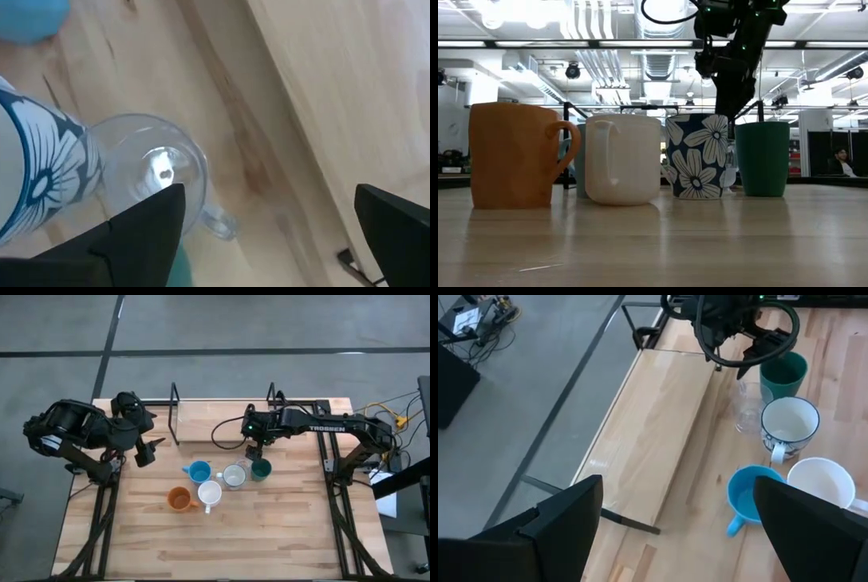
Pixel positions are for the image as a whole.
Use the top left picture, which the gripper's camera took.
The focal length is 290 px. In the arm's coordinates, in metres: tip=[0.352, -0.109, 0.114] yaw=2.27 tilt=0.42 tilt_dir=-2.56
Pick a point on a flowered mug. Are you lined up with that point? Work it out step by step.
Flowered mug: pixel (26, 166)
Going straight down, the gripper lands at: (256, 178)
Gap right in the image: about -0.106 m
Gap up in the image: about 0.011 m
Image right, in the arm's axes = (cos(yaw), sin(yaw)) = (cos(2.27), sin(2.27)) = (-0.644, 0.765)
Image up, in the arm's axes = (-sin(yaw), cos(yaw)) = (-0.765, -0.644)
Move = gap right * image right + gap up * image up = -0.106 * (-0.644, 0.765) + 0.011 * (-0.765, -0.644) = (0.060, -0.088) m
Goal = tip + move = (0.352, -0.109) + (0.060, -0.088) = (0.412, -0.197) m
Distance to move = sqrt(0.060^2 + (-0.088)^2) = 0.107 m
Lined up (within 0.02 m)? 0.107 >= 0.02, so no
